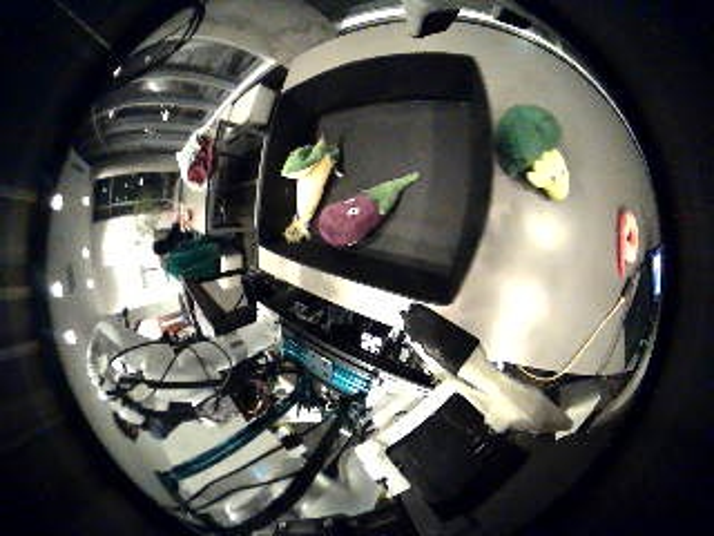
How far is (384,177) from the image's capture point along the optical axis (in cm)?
32.6

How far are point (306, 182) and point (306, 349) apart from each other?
458 mm

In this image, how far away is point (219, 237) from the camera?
192.3 centimetres

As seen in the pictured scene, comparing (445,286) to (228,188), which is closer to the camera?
(445,286)

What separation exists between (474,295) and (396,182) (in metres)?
0.266

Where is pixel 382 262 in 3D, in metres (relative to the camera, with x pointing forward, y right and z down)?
(0.340, 0.058, -0.004)

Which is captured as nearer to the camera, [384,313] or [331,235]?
[331,235]

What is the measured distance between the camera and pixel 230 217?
80.20 inches

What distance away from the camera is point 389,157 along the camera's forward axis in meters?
0.312

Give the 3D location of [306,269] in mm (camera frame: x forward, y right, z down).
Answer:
(493, -142, 15)

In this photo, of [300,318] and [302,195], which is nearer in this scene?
[302,195]

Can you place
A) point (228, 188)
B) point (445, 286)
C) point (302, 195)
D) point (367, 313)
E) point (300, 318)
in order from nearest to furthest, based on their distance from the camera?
point (445, 286)
point (302, 195)
point (367, 313)
point (300, 318)
point (228, 188)

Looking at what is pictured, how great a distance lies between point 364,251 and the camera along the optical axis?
1.240 ft

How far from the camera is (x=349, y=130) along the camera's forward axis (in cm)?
34.0

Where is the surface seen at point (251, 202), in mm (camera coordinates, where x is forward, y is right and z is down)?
(1719, -1217, -731)

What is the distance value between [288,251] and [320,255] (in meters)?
0.071

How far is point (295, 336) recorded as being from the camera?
48.3 centimetres

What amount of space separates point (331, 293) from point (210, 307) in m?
0.713

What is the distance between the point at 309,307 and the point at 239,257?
1.991m

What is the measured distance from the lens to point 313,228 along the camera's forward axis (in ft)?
1.439

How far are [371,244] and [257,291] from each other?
4.455 ft

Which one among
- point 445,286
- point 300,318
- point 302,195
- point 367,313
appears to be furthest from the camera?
point 300,318

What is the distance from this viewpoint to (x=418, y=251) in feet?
1.045
